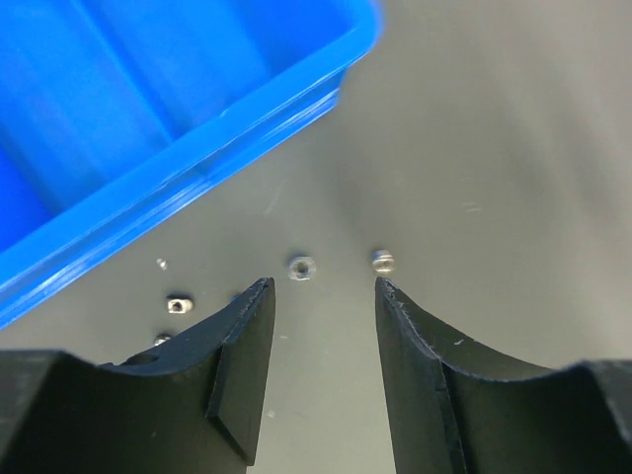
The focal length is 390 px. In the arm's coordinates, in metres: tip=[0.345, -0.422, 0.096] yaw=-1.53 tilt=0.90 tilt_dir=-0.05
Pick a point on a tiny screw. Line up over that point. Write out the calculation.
Tiny screw: at (176, 305)
Spot straight below the gripper: (310, 274)
Gap right in the picture ~ -0.076 m
Gap up in the picture ~ -0.017 m
Picture right, in the arm's axes = (cos(yaw), sin(yaw)) = (cos(-1.53), sin(-1.53)) = (0.041, -0.999)
Picture up, in the arm's axes = (-sin(yaw), cos(yaw)) = (0.999, 0.041)
Move = gap right * picture right + gap up * picture up = -0.076 * (0.041, -0.999) + (-0.017) * (0.999, 0.041) = (-0.020, 0.075) m
New position = tip + move = (0.345, -0.422) + (-0.020, 0.075) = (0.325, -0.347) m
Length of the move = sqrt((-0.020)**2 + 0.075**2) = 0.078 m
Lined up already (within 0.02 m)? 0.078 >= 0.02, so no
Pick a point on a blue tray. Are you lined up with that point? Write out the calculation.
Blue tray: at (136, 103)
Spot straight below the gripper: (310, 274)
Gap right in the picture ~ -0.095 m
Gap up in the picture ~ 0.095 m
Picture right, in the arm's axes = (cos(yaw), sin(yaw)) = (cos(-1.53), sin(-1.53)) = (0.041, -0.999)
Picture up, in the arm's axes = (-sin(yaw), cos(yaw)) = (0.999, 0.041)
Move = gap right * picture right + gap up * picture up = -0.095 * (0.041, -0.999) + 0.095 * (0.999, 0.041) = (0.091, 0.099) m
New position = tip + move = (0.345, -0.422) + (0.091, 0.099) = (0.436, -0.323) m
Length of the move = sqrt(0.091**2 + 0.099**2) = 0.134 m
Lined up (within 0.02 m)? 0.134 >= 0.02, so no
